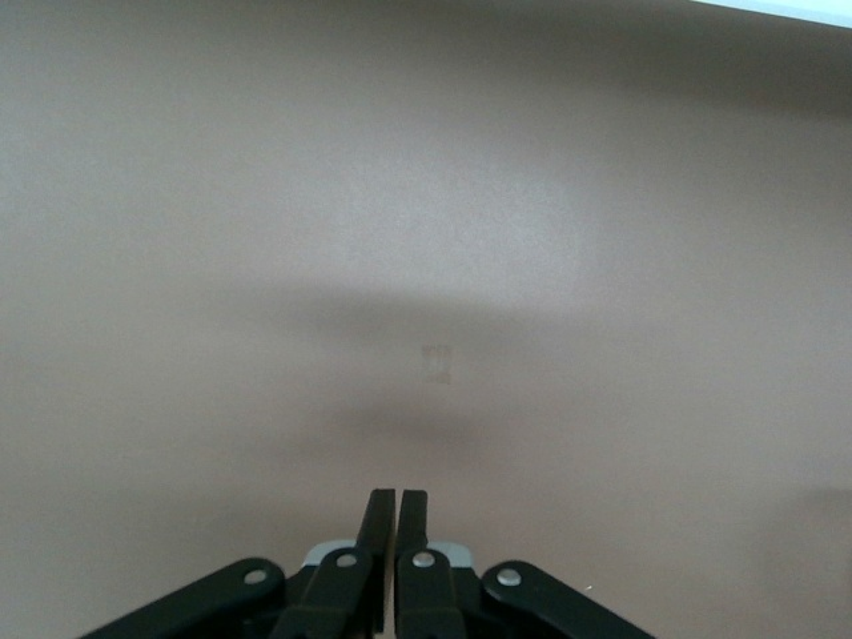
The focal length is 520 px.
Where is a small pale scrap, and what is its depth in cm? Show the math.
Position in the image: (435, 356)
Edges: (436, 345), (436, 382)
Apparent size = 382 − 345 = 37 px
Real size ≈ 2.8 cm
Depth = focal length × real size ÷ apparent size = 520 × 2.8 ÷ 37 = 39.4 cm
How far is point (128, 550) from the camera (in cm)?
41.3
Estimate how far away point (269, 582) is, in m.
0.108
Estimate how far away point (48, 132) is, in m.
0.371
